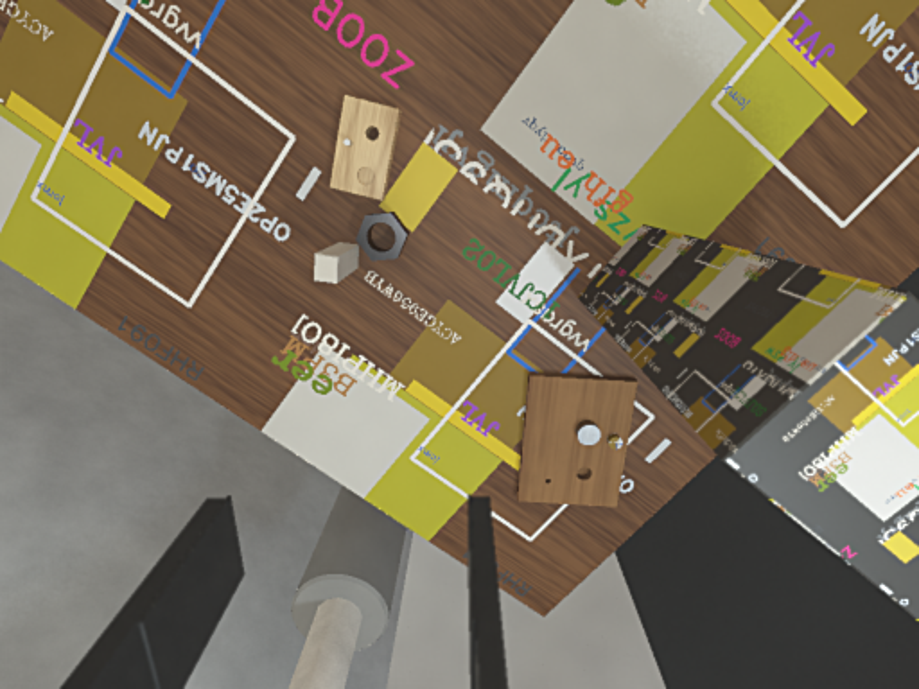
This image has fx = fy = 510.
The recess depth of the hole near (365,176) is 3 mm.
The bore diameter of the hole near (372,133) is 9 mm.
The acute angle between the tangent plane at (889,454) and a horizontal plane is 0 degrees.
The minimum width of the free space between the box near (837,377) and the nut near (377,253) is 135 mm.
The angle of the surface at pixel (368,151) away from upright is 90 degrees.
